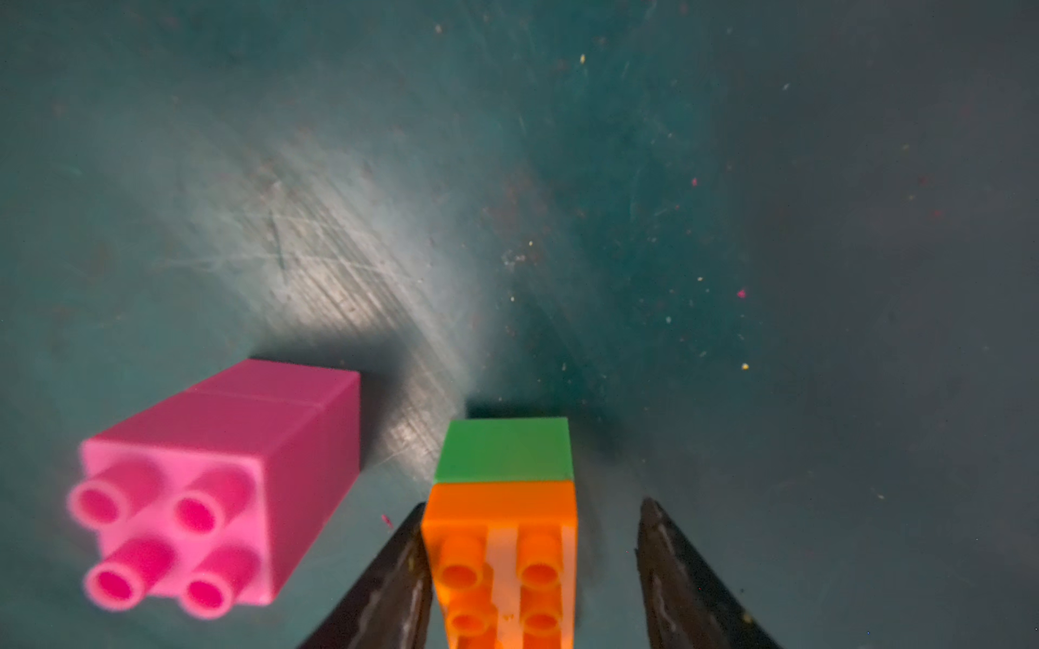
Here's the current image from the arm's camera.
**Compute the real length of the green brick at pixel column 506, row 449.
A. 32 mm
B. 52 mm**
A. 32 mm

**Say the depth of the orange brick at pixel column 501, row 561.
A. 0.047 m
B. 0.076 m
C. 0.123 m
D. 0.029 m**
B. 0.076 m

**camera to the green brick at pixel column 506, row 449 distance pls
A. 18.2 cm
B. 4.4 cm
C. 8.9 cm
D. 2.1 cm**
C. 8.9 cm

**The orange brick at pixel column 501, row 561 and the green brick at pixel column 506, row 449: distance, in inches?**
0.9 in

